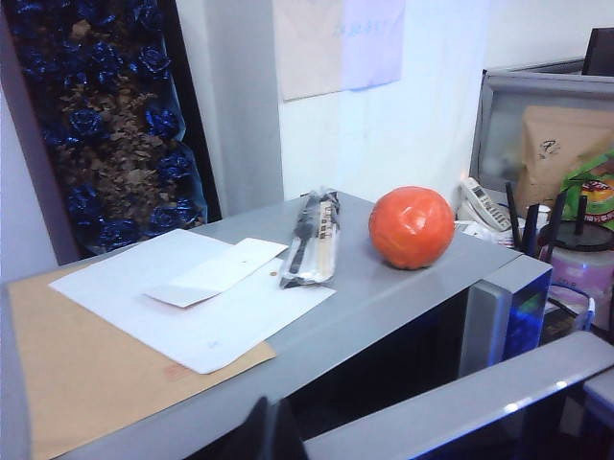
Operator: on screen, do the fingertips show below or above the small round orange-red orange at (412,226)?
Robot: The fingertips appear below the small round orange-red orange at (412,226) in the image.
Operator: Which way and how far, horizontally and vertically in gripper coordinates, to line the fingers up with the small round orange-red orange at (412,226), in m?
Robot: To line the gripper up with the small round orange-red orange at (412,226) in its own frame, it should move 0.088 metres to the right and 0.095 metres down.
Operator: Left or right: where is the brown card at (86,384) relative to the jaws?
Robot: I'd say left.
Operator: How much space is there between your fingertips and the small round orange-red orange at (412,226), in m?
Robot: About 0.290 metres from the small round orange-red orange at (412,226).
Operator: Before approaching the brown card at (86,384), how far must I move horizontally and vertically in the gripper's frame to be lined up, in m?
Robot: Aligning the claw with the brown card at (86,384) in the tool frame takes 0.135 metres to the left and 0.138 metres down.
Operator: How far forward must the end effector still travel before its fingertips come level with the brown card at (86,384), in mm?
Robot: The brown card at (86,384): 127 millimetres.
